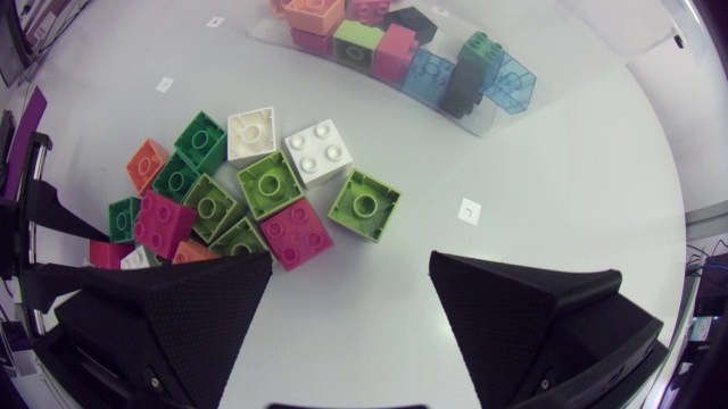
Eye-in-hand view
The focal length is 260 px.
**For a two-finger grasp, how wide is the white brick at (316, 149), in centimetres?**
roughly 3.2 centimetres

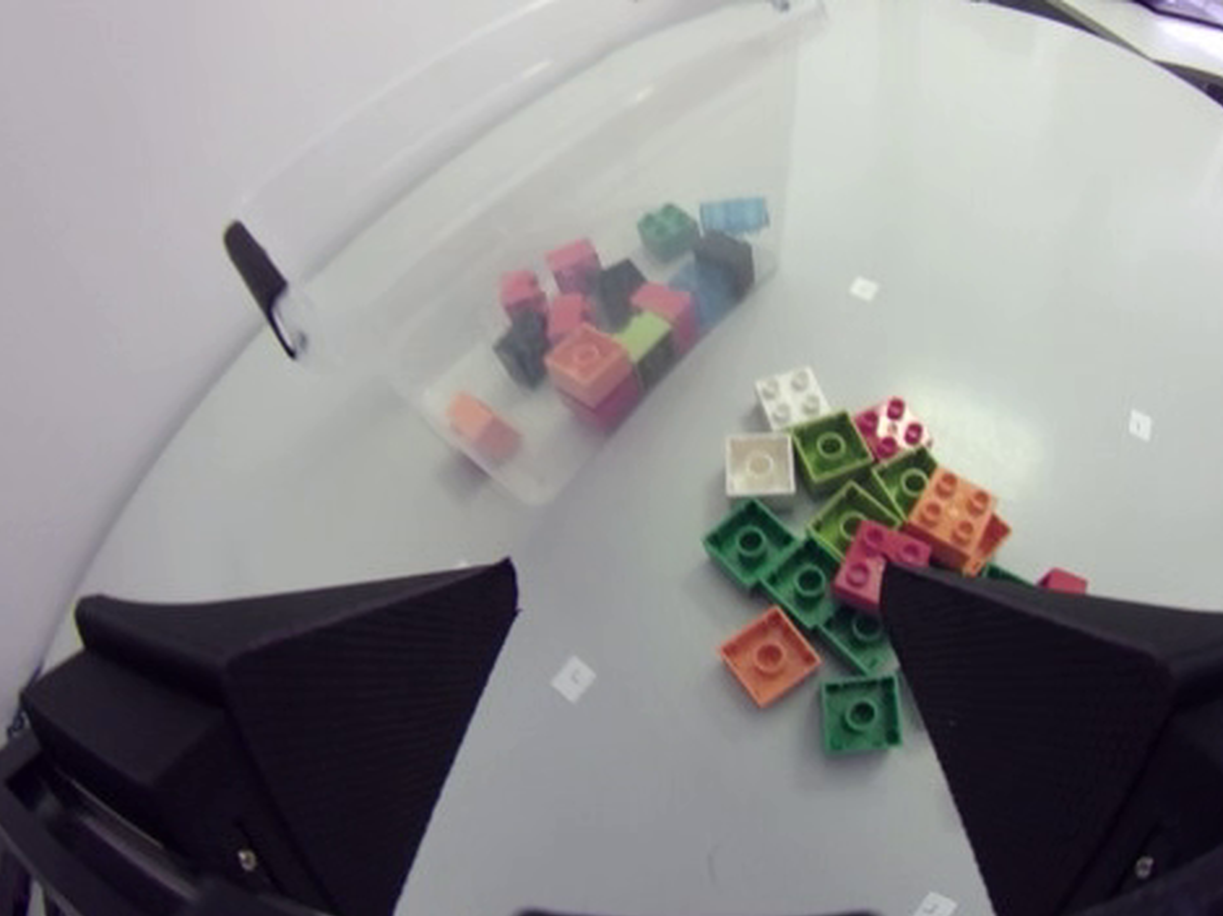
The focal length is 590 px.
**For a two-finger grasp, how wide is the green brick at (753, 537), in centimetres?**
roughly 3.2 centimetres

